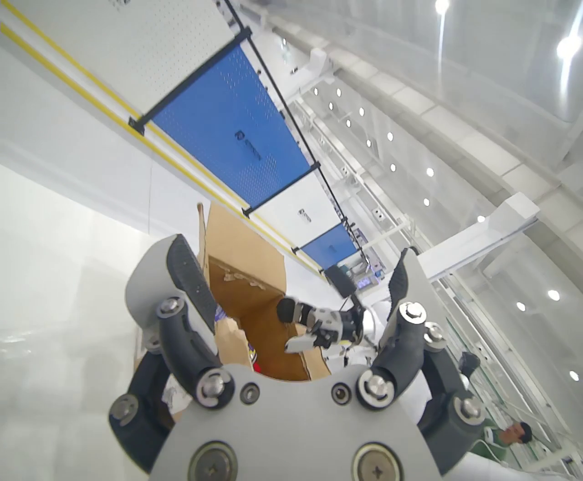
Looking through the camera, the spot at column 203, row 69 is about 1.63 m away.
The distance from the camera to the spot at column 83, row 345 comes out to 0.29 m.
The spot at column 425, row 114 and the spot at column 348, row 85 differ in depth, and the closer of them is the spot at column 425, row 114.
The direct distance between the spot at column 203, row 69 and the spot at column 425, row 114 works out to 5.46 m.
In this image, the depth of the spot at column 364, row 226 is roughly 6.85 m.
